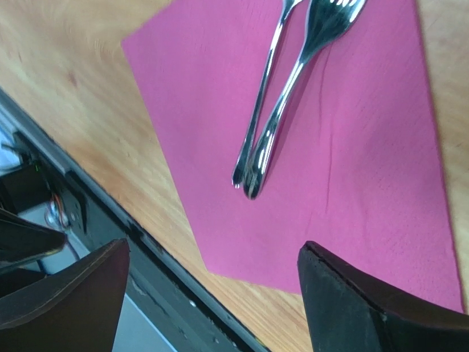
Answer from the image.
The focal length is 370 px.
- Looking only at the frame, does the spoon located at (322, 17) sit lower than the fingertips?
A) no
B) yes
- A
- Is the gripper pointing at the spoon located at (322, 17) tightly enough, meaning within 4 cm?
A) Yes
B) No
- B
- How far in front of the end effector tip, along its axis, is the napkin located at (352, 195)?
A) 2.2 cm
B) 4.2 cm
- B
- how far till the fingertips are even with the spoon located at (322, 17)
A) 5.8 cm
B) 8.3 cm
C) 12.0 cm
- B
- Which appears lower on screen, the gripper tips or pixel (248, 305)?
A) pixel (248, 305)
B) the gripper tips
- A
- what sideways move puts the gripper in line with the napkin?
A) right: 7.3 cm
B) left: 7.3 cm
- A
